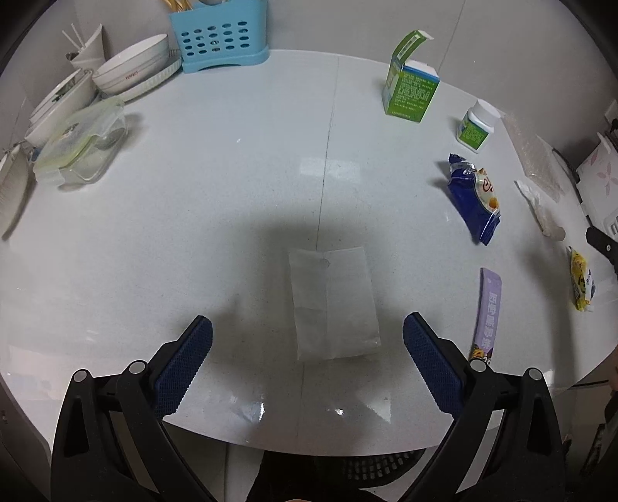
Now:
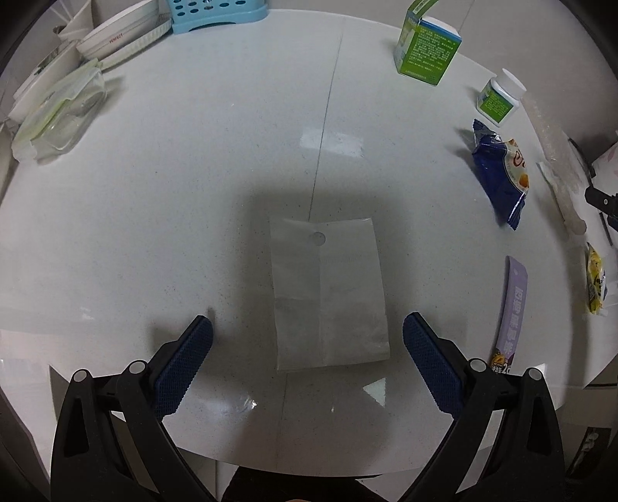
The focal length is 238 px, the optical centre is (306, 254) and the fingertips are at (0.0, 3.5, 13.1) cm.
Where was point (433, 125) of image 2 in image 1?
[416, 162]
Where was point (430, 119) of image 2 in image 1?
[413, 156]
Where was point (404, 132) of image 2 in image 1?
[390, 171]
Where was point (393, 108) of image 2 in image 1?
[381, 150]
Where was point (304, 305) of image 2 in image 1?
[315, 312]
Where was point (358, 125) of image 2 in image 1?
[352, 169]
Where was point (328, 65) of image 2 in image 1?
[325, 108]
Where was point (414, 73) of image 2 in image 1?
[399, 113]
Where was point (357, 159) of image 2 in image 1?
[351, 198]
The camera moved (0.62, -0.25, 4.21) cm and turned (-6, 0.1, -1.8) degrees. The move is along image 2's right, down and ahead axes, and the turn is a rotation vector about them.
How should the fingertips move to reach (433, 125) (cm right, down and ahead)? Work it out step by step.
In image 1: (416, 162)
Lens distortion: too large to triangulate
Estimated depth ≈ 16.5 cm
Right of the camera ≈ 11.2 cm
Down from the camera ≈ -11.3 cm
Offset = (right, down, depth) - fingertips = (11.2, -11.3, 16.5) - (0.0, 3.5, 13.1) = (11.2, -14.8, 3.4) cm
Between the fingers? no
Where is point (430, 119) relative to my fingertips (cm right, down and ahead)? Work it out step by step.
In image 1: (413, 156)
Lens distortion: too large to triangulate
Estimated depth ≈ 16.7 cm
Right of the camera ≈ 11.1 cm
Down from the camera ≈ -12.1 cm
Offset = (right, down, depth) - fingertips = (11.1, -12.1, 16.7) - (0.0, 3.5, 13.1) = (11.1, -15.6, 3.6) cm
Between the fingers? no
